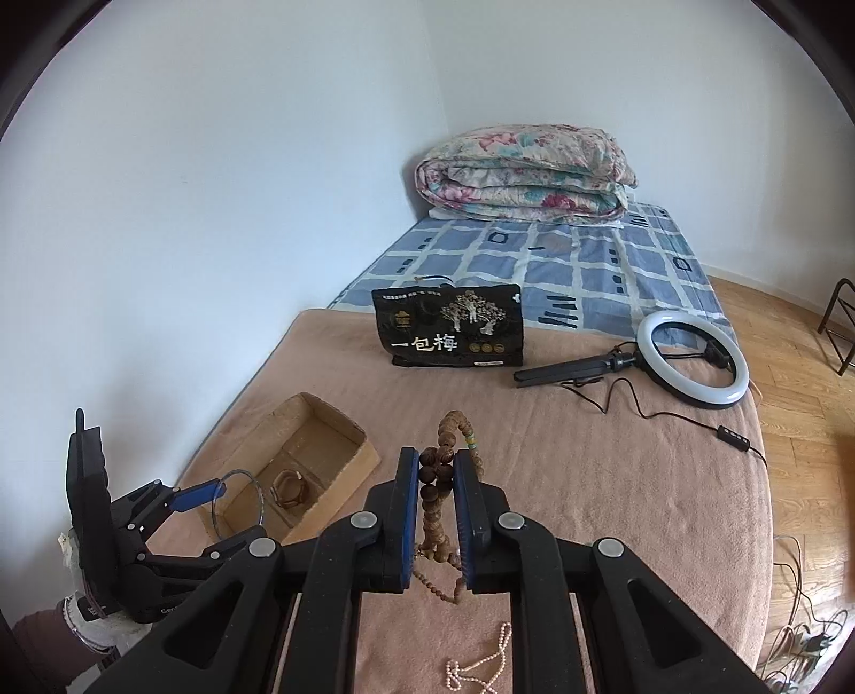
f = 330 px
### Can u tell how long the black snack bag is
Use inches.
9.3

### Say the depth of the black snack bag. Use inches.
20.7

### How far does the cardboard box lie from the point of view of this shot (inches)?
19.6

